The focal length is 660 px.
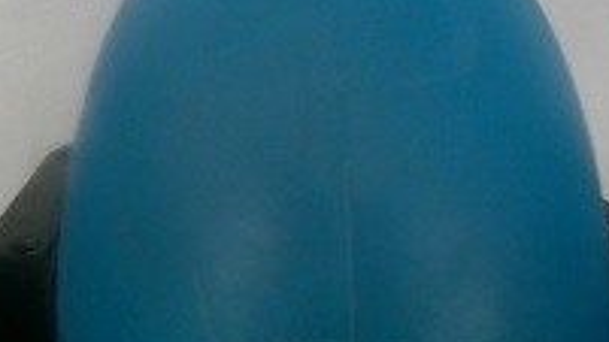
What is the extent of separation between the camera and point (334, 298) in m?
0.06

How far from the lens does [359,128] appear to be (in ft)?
0.23

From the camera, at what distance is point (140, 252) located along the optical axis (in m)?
0.07

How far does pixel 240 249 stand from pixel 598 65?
0.18 metres

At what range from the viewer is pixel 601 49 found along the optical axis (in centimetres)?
21.5

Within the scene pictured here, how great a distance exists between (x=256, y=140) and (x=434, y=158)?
18 mm

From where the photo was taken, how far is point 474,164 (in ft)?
0.23

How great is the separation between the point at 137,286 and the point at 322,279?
1.9cm

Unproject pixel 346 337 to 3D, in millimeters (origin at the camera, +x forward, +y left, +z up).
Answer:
(63, -4, -15)

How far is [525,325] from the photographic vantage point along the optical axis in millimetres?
67

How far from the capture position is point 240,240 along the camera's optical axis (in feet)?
0.21

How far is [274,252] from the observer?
2.56 inches

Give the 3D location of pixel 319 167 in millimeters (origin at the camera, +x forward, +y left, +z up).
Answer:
(68, -1, 0)

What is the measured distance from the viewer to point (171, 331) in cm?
6.4

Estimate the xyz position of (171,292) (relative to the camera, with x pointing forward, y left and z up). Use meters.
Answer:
(0.065, 0.013, -0.012)

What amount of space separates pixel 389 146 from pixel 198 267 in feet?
0.08
